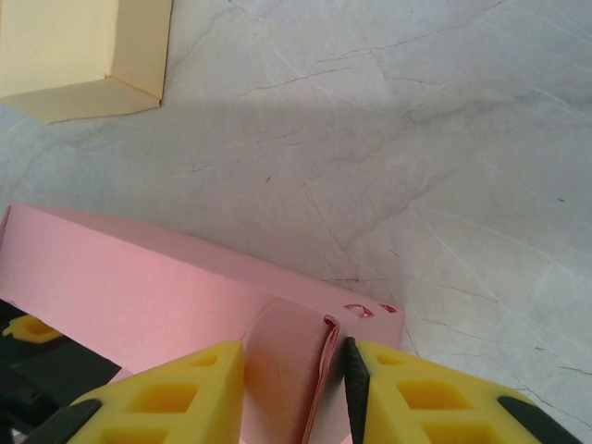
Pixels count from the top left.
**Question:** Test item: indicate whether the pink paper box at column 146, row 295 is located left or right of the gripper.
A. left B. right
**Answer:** A.

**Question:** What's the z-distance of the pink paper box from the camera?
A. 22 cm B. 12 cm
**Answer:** B.

